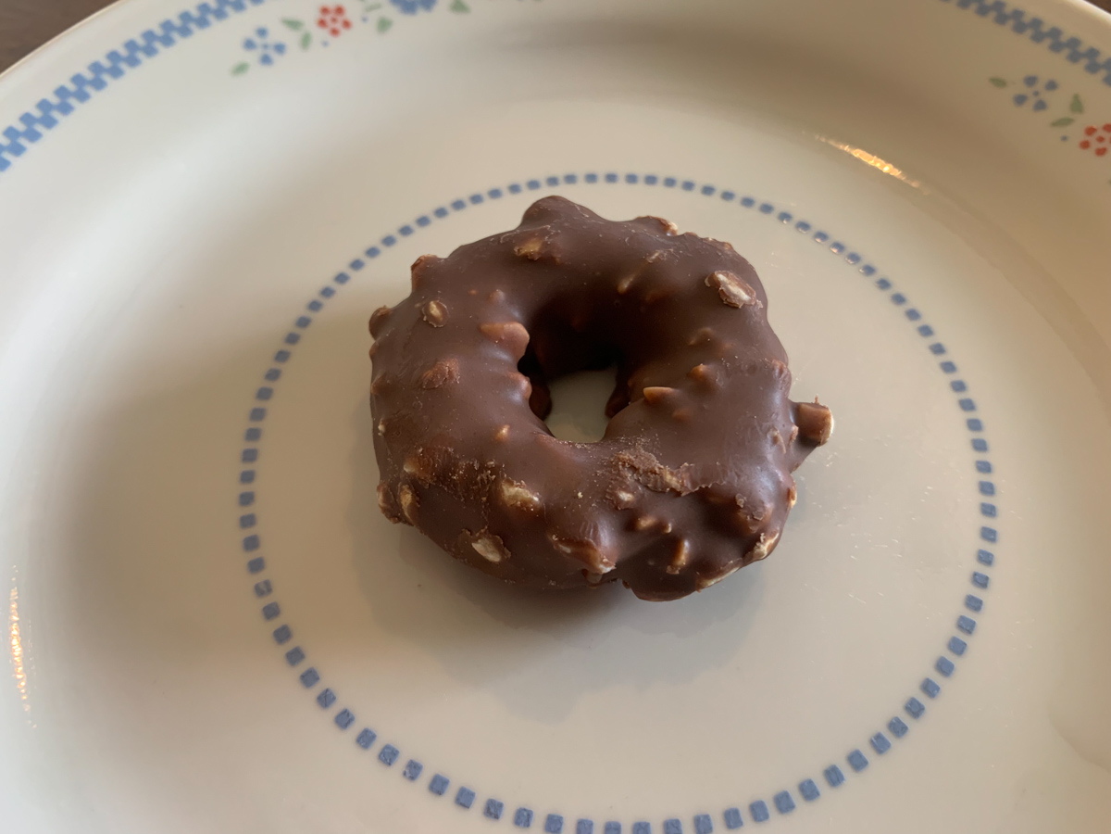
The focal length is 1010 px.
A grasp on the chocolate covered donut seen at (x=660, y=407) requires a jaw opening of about 6.2 centimetres.
